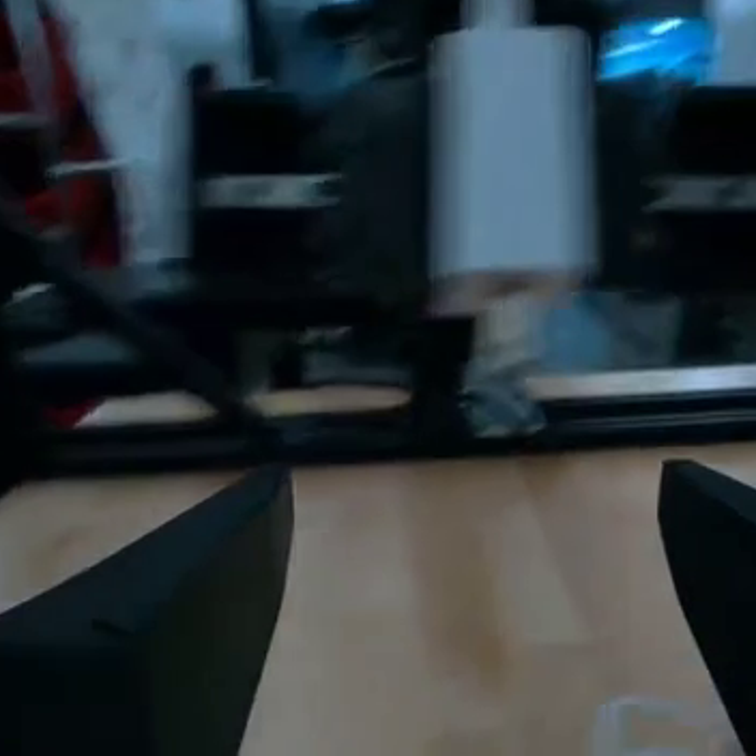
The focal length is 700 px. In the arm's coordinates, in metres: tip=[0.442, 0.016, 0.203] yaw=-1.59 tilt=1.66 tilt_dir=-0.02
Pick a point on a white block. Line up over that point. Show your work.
White block: at (507, 155)
Going straight down, the gripper lands: below the image
Error right in the image ~ 0.012 m
Error up in the image ~ 0.048 m
Image right, in the arm's axes = (cos(yaw), sin(yaw)) = (cos(-1.59), sin(-1.59)) = (-0.019, -1.000)
Image up, in the arm's axes = (-sin(yaw), cos(yaw)) = (1.000, -0.019)
Move = error right * image right + error up * image up = 0.012 * (-0.019, -1.000) + 0.048 * (1.000, -0.019) = (0.048, -0.013) m
Target = tip + move = (0.442, 0.016) + (0.048, -0.013) = (0.490, 0.003) m
Distance to move = sqrt(0.048**2 + (-0.013)**2) = 0.050 m
Already lined up (within 0.02 m)? 0.050 >= 0.02, so no
